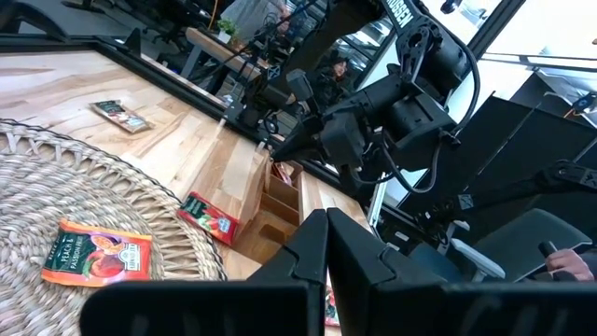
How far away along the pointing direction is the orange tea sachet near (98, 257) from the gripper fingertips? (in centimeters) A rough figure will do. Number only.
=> 11
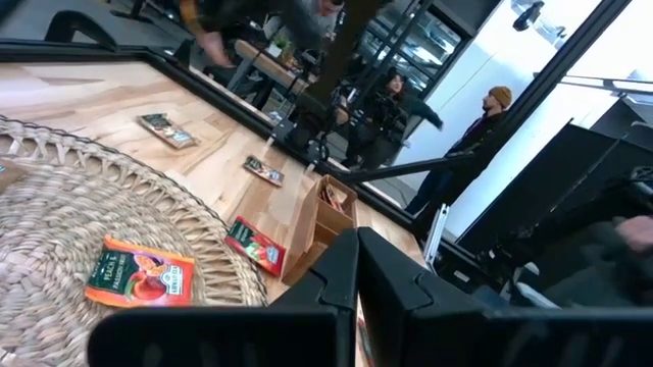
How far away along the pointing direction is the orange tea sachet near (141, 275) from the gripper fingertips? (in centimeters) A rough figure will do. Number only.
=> 12
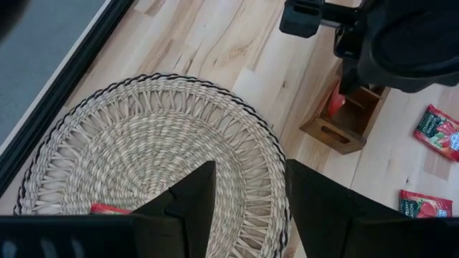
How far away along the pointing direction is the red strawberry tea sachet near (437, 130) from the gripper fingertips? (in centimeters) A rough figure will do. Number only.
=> 23
